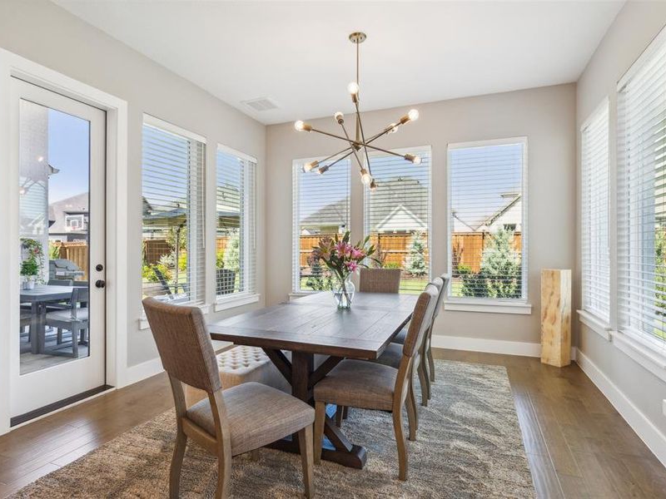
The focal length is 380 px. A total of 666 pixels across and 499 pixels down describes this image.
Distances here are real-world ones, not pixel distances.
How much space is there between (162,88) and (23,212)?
1730 mm

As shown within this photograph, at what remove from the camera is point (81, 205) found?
2.98 metres

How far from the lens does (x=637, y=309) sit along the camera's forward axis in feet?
8.73

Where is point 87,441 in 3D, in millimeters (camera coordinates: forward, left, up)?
(2266, 1479, -1156)

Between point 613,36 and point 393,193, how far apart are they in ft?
8.21

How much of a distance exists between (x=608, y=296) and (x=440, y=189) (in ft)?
6.73

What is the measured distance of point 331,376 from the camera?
2.11 metres

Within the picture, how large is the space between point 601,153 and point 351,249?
248 centimetres

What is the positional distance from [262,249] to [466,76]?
3.28m

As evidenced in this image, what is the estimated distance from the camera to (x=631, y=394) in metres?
2.60

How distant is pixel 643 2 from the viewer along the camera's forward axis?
250 cm

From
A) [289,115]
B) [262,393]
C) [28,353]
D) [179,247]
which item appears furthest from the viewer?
[289,115]

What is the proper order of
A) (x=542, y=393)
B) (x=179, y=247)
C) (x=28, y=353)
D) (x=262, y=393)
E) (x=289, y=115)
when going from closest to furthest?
(x=262, y=393) < (x=28, y=353) < (x=542, y=393) < (x=179, y=247) < (x=289, y=115)

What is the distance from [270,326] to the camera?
2.17 meters

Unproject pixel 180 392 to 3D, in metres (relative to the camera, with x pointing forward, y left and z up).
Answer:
(1.67, 0.68, -0.63)

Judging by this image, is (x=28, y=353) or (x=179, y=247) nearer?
(x=28, y=353)

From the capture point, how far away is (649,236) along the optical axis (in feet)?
8.20

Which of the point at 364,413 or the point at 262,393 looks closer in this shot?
the point at 262,393

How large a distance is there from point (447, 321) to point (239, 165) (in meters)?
3.25

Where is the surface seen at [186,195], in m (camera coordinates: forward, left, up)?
(3.99, 1.55, 0.57)

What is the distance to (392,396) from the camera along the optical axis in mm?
1930

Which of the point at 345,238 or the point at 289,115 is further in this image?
the point at 289,115

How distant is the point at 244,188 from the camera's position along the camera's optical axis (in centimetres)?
502
